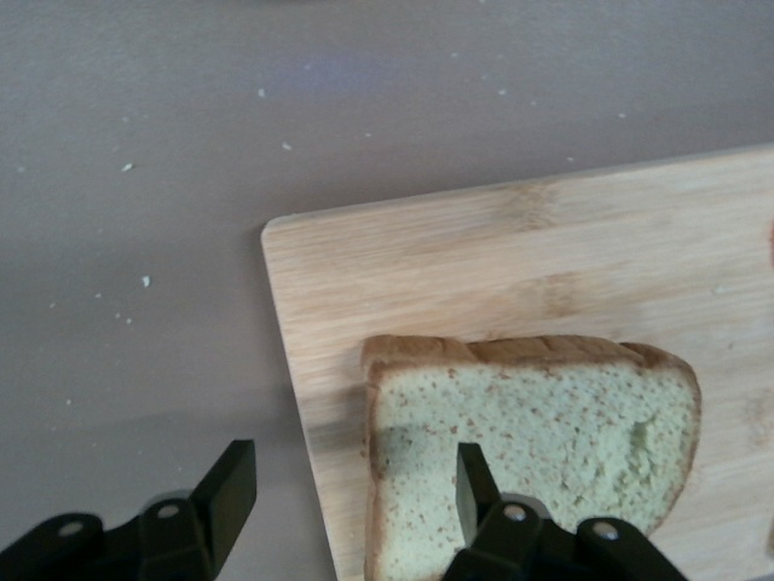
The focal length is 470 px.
Please give the horizontal and the vertical move that line up the jaws with the wooden cutting board at (654, 254).
A. 118 millimetres right, 72 millimetres up
B. 118 millimetres right, 72 millimetres down
C. 118 millimetres left, 72 millimetres up
D. 118 millimetres left, 72 millimetres down
A
remaining gripper advance to the wooden cutting board at (654, 254)?
A. 11 millimetres
B. 18 millimetres
C. 30 millimetres
C
